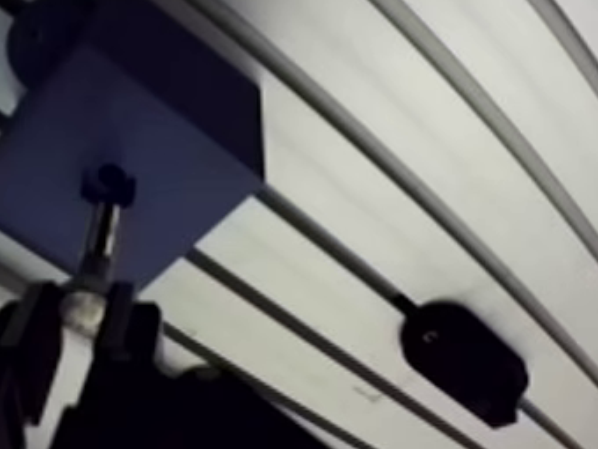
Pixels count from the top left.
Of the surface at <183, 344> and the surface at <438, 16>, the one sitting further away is the surface at <183, 344>.
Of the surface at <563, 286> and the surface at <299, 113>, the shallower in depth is the surface at <299, 113>.
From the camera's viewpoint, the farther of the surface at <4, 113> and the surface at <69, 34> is the surface at <4, 113>.
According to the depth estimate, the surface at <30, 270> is 32.9 centimetres from the camera.
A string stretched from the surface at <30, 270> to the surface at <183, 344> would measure 9.5 centimetres.
